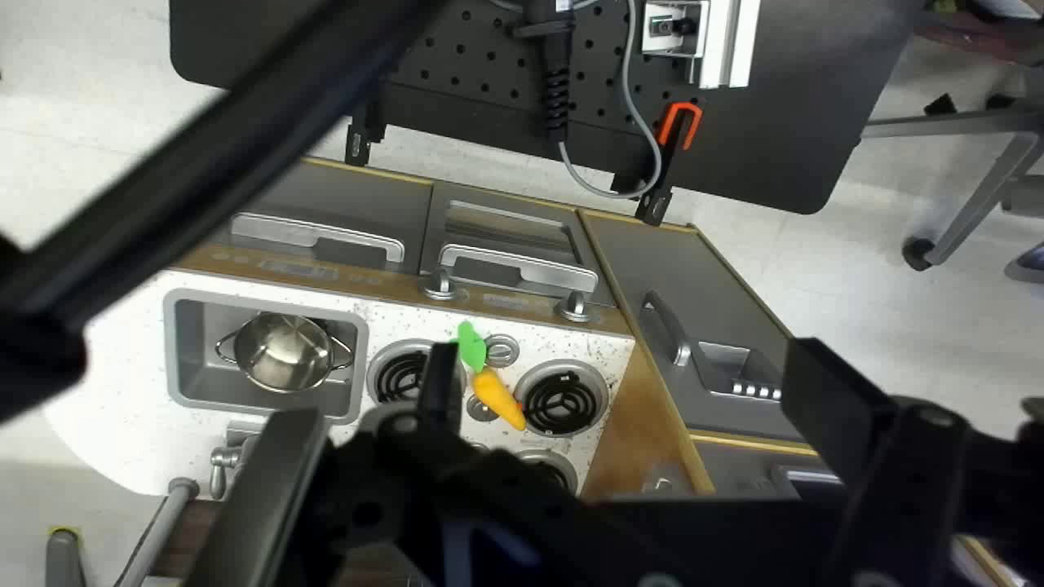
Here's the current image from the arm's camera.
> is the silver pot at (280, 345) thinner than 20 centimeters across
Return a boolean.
true
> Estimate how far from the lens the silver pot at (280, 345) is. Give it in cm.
Its depth is about 81.1 centimeters.
